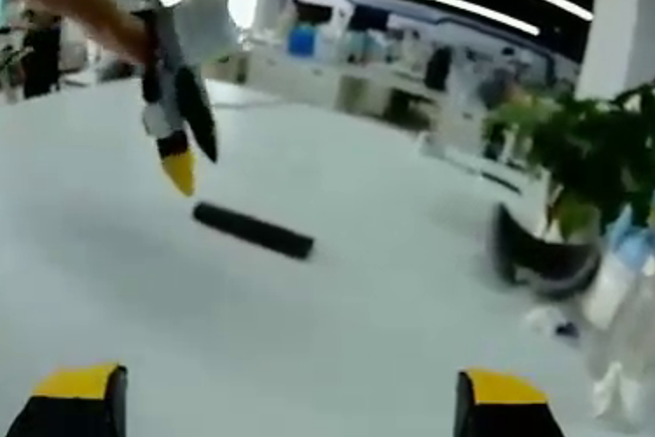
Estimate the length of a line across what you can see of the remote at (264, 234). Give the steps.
Physical size: about 15.4 cm
Opposite edges: (192, 208), (312, 251)
Size in the image = sqrt((312 - 192)^2 + (251 - 208)^2) = 127 px
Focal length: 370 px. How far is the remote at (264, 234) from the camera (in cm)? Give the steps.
Distance from the camera = focal length * physical size / size in the image = 370 * 15.4 / 127 = 44.9 cm
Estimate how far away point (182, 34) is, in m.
0.294
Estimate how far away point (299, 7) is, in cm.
486.3
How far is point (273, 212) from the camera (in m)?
0.488
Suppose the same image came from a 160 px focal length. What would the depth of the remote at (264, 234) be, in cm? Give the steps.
Distance from the camera = focal length * physical size / size in the image = 160 * 15.4 / 127 = 19.4 cm
